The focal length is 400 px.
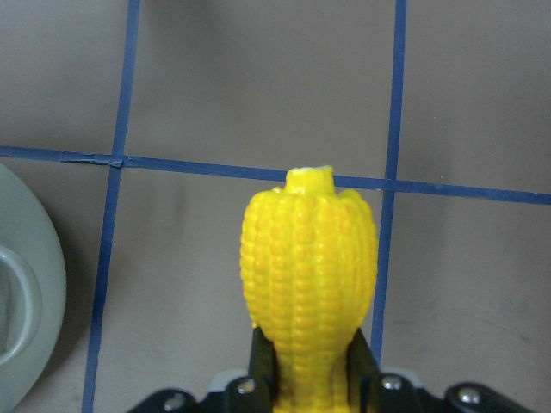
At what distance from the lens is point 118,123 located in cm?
35.1

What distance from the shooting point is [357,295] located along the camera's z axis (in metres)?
0.13

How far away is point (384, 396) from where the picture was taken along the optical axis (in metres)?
0.11

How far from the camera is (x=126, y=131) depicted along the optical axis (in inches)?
13.81

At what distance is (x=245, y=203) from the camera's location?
1.146ft

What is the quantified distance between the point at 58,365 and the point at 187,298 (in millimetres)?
125

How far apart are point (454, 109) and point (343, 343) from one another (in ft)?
0.95

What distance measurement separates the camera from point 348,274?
129 millimetres

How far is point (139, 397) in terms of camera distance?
0.34m

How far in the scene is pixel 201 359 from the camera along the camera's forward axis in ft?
1.13

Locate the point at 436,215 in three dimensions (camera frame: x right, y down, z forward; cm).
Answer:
(14.0, 0.7, 34.9)

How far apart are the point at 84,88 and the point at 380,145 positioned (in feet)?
0.87

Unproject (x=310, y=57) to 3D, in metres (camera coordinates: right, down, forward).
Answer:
(0.030, -0.134, 0.354)

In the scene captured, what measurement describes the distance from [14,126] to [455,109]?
0.39 m

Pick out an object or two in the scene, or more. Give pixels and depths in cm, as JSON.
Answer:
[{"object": "corn", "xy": [311, 267], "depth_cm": 12.6}]
